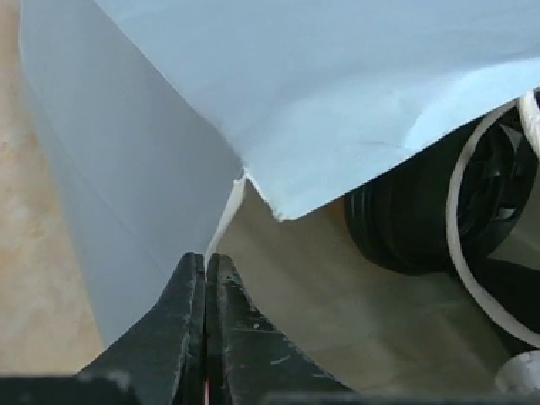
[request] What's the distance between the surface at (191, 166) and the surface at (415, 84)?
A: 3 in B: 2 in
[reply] B
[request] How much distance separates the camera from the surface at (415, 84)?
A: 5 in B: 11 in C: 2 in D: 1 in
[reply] A
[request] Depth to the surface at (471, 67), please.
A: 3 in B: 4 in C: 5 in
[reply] C
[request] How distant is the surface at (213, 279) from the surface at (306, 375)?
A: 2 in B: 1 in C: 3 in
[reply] A
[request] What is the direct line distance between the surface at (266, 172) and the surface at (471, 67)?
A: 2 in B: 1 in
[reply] A
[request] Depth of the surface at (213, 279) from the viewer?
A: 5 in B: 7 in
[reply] A
